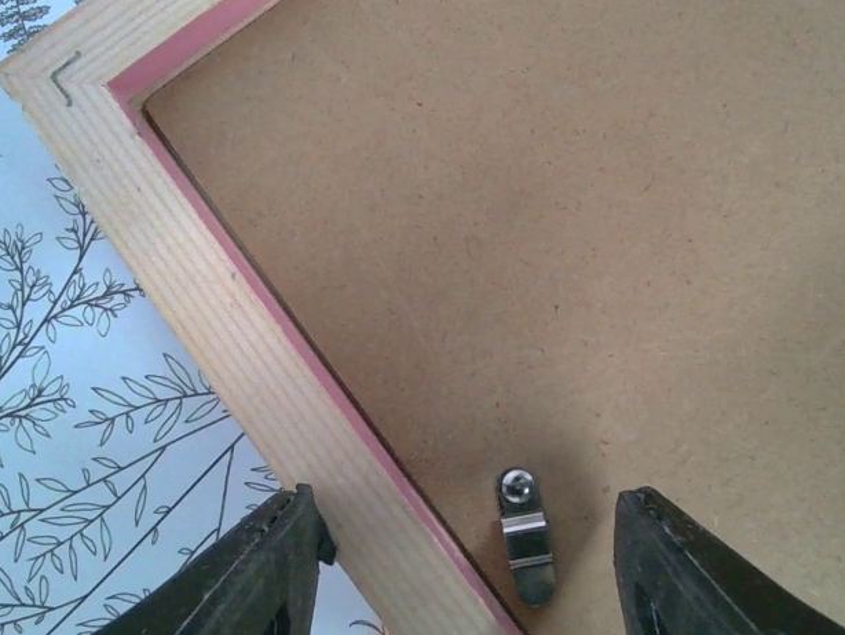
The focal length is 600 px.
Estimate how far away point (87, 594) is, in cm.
11.7
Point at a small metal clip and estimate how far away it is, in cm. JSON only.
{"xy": [518, 491], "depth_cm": 11.2}
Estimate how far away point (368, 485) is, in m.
0.10
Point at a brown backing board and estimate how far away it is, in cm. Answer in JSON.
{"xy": [628, 211], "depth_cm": 11.7}
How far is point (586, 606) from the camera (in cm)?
11.4
